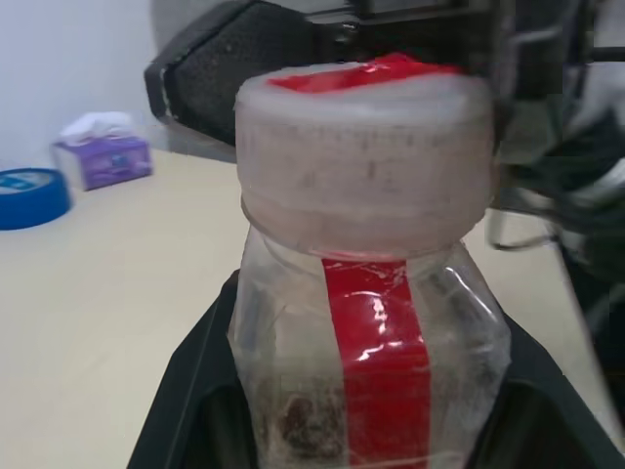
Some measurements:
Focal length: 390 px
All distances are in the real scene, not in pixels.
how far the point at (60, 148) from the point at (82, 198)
9.4 cm.
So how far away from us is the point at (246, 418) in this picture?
6.2 cm.
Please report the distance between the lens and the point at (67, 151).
57.8 cm.
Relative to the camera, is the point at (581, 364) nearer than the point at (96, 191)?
Yes.
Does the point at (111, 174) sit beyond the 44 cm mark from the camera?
Yes.
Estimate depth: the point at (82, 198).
57.2 cm.
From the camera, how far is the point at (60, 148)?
58.9 cm.
